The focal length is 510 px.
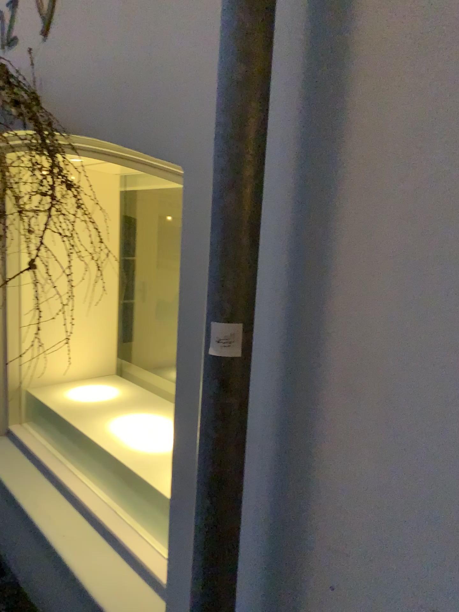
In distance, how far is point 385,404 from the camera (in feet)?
2.31

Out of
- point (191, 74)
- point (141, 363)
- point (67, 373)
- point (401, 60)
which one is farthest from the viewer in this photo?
point (141, 363)

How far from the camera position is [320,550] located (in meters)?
0.81

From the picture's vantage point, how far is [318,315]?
2.60 ft

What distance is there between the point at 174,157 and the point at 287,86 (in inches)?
13.7

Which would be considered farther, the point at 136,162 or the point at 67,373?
the point at 67,373

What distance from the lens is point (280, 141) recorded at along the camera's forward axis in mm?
840

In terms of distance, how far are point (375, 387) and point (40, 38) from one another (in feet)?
5.21

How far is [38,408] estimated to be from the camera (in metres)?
2.33

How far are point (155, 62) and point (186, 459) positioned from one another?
0.86 metres

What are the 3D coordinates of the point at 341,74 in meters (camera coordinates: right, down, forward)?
(0.16, -0.33, 0.74)

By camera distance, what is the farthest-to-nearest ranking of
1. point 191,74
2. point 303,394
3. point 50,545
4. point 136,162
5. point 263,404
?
point 50,545 > point 136,162 > point 191,74 > point 263,404 > point 303,394

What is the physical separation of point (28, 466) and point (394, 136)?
196 centimetres

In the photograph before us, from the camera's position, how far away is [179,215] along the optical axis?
105 cm

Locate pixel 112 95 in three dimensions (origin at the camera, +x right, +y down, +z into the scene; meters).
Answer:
(-0.29, -0.51, 1.28)

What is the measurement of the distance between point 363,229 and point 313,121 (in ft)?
0.64

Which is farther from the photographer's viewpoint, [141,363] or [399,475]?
[141,363]

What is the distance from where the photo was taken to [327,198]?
77cm

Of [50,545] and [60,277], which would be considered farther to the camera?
[50,545]

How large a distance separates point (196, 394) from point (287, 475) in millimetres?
278

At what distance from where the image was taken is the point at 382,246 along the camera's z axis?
70 cm

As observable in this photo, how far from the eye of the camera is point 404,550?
69cm

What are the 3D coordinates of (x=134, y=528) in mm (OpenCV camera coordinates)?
(-299, 724, 1601)
